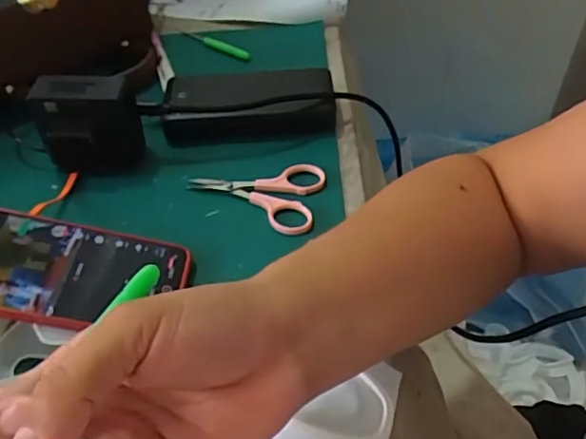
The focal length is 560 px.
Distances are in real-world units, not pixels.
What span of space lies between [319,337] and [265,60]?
1.369 ft

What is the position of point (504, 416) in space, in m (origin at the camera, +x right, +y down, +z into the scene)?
(0.160, 0.149, 0.425)

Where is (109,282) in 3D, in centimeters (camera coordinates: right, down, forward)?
(-12.4, 4.3, 37.9)

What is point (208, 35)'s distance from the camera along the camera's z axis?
0.628 metres

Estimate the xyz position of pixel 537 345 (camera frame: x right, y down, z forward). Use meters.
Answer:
(0.412, 0.213, 0.948)

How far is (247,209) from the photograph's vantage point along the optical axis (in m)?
0.452

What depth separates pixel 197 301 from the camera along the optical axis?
0.676ft

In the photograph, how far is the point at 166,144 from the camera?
0.508m

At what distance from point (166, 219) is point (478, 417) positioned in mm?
285

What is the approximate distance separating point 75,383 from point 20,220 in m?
0.250

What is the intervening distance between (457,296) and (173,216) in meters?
0.230

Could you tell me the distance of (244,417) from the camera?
0.690ft

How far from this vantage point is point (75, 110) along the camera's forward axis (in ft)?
1.449

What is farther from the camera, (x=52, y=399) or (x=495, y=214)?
(x=495, y=214)

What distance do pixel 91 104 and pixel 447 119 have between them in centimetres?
96.2

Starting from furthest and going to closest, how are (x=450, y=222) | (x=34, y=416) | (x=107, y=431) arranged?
(x=450, y=222) → (x=107, y=431) → (x=34, y=416)

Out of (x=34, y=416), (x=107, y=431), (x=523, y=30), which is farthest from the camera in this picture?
(x=523, y=30)

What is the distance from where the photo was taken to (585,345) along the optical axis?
94.6 centimetres

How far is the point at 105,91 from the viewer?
44.0 centimetres

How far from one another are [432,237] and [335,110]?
22.8 centimetres

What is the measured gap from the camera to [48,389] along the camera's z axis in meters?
0.176

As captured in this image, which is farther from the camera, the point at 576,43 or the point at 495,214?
the point at 576,43

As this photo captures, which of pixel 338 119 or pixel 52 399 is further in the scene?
pixel 338 119
